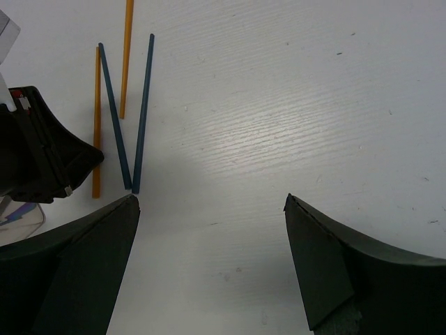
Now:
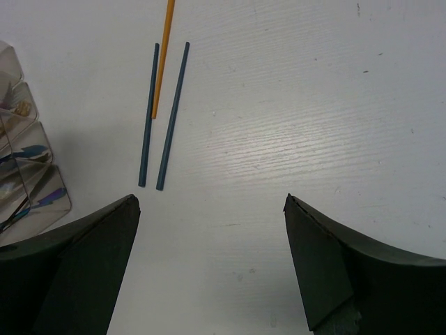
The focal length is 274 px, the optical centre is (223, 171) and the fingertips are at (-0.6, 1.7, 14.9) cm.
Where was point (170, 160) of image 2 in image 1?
[144, 162]
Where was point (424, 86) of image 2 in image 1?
[400, 64]
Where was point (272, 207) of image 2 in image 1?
[253, 202]
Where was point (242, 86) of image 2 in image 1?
[213, 78]
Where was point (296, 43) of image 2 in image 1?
[266, 28]
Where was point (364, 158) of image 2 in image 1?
[344, 144]
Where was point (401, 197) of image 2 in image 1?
[383, 181]
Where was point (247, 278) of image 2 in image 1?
[234, 278]
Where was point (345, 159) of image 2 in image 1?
[324, 146]
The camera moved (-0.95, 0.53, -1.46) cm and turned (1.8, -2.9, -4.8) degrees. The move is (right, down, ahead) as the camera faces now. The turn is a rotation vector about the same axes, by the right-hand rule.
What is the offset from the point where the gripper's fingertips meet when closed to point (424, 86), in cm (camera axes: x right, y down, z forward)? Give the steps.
Same point in image 1: (400, 64)
Lens distortion: small
Corrected for the turn = (400, 64) rotated by (-1.8, 2.9, 4.8) degrees = (427, 86)
Disparity in x = 427 - 424 = 3 px, too small to triangulate
Depth ~ 25.4 cm
Right of the camera ~ 19.0 cm
Down from the camera ~ -8.0 cm
From the fingertips = (right, down, depth) - fingertips = (19.0, -8.0, 25.4) - (-0.6, 1.7, 14.9) = (19.6, -9.7, 10.5) cm
Is that point where the fingertips would close? no
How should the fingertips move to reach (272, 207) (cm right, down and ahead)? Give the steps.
Same point in image 1: (253, 202)
Lens distortion: small
Corrected for the turn = (253, 202) rotated by (-1.8, 2.9, 4.8) degrees = (264, 214)
Disparity in x = 264 - 272 = -8 px, too small to triangulate
Depth ~ 28.8 cm
Right of the camera = (x - centre x) * depth / focal length = (272 - 223) * 28.8 / 274 = 5.2 cm
Down from the camera = (y - centre y) * depth / focal length = (207 - 171) * 28.8 / 274 = 3.8 cm
From the fingertips = (right, down, depth) - fingertips = (5.2, 3.8, 28.8) - (-0.6, 1.7, 14.9) = (5.8, 2.1, 13.9) cm
Is that point where the fingertips would close? no
